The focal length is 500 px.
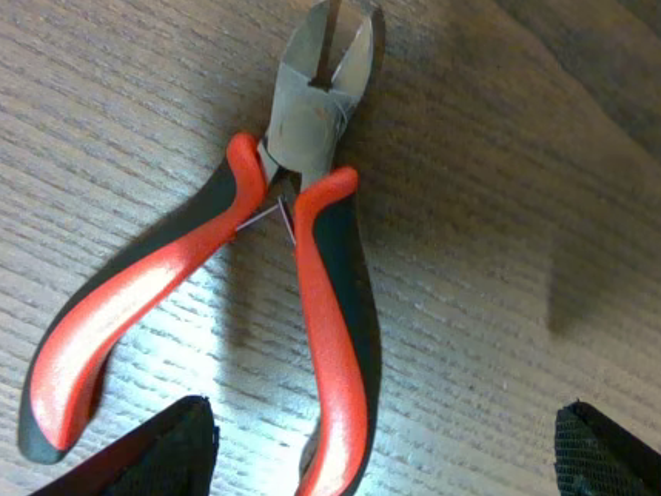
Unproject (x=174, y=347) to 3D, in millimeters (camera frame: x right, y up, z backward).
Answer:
(-34, -22, -114)

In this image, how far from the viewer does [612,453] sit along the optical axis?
68mm

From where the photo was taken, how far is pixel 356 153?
9.9 centimetres

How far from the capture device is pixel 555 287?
0.339 feet

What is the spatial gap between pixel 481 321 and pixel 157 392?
0.07 m

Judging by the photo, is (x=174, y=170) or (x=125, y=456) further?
(x=174, y=170)

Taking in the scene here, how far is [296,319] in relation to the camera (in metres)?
0.11

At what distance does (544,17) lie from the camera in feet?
0.29

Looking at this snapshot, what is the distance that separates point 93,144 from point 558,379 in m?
0.11

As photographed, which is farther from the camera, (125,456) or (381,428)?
(381,428)

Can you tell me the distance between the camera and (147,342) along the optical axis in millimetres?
114

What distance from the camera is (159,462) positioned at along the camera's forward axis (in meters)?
0.08

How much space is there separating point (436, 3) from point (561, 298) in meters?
0.07

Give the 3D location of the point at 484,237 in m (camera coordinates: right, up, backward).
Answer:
(0.032, 0.002, -0.102)

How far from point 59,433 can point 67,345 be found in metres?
0.02

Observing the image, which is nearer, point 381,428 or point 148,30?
point 148,30

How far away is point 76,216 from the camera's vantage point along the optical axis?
0.11 metres

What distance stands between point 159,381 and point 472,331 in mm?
71

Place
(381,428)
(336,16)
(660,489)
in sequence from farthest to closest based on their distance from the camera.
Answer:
(381,428)
(336,16)
(660,489)

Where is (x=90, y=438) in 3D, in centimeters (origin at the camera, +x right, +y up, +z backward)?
(-5.5, -4.4, -12.2)

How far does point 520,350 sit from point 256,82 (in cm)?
7.9

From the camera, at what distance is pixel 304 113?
0.305 ft

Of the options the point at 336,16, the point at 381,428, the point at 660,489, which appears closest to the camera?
the point at 660,489
